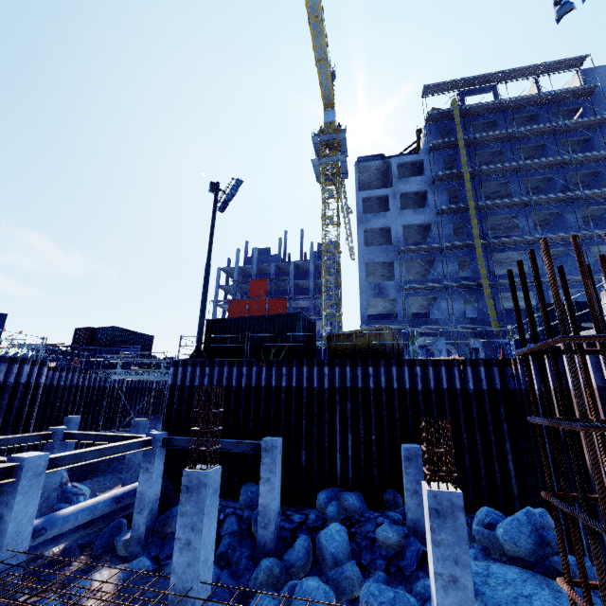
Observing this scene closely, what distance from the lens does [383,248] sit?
3181cm

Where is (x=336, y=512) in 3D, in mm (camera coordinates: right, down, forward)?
(1233, 7695, 11117)

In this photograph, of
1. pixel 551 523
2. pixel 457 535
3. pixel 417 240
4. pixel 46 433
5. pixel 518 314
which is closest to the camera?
pixel 518 314

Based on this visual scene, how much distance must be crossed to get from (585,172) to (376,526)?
127ft

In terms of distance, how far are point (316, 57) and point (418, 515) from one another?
56802 mm

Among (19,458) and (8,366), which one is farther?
(8,366)

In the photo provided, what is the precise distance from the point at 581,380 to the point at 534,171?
3139cm

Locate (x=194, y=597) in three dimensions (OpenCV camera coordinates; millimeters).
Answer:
(-1986, 5403, 5551)

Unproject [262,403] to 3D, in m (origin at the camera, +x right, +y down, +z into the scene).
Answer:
(-1.87, 4.69, 14.09)

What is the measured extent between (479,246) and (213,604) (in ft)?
96.9

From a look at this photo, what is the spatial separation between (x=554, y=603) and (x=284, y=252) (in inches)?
2670

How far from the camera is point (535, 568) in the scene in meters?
7.49

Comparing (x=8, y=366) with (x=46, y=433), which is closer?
(x=46, y=433)

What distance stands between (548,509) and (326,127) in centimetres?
5633

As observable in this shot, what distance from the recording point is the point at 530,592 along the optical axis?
6.46m

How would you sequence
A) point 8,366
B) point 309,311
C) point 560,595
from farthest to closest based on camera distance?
point 309,311
point 8,366
point 560,595

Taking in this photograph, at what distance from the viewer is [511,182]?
30.8 m

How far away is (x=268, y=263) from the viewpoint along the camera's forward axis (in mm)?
66562

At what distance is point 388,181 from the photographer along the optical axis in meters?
38.1

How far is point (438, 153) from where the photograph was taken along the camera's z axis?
110 feet

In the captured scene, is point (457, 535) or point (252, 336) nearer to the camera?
point (457, 535)

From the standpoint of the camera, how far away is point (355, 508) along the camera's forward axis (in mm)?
11305

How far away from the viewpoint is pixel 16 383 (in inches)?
627
